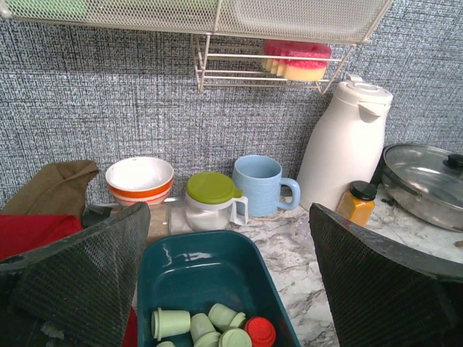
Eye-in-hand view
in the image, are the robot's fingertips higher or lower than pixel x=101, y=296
higher
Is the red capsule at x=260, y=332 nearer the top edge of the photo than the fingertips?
no
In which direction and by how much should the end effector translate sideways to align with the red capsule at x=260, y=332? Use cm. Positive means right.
3.9
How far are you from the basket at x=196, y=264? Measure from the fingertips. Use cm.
31.0
